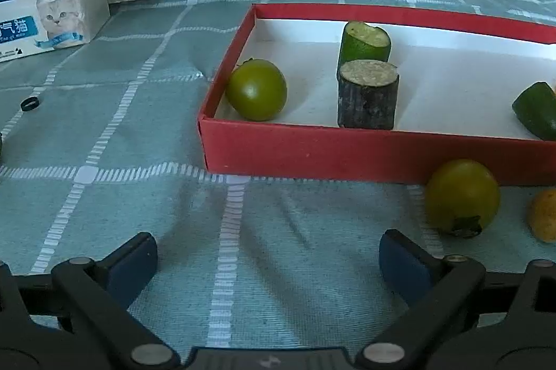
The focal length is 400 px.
Prompt: The green fruit located at [256, 91]: how wide, in inches?
Response: 1.3 inches or so.

Prompt: Say which is more distant from the camera: the green fruit located at [256, 91] or the red box located at [239, 148].
Response: I think the green fruit.

Prompt: Let me check the distance from the red box located at [239, 148] to the green fruit located at [256, 91]. (in inches)
Response: My estimate is 1.8 inches.

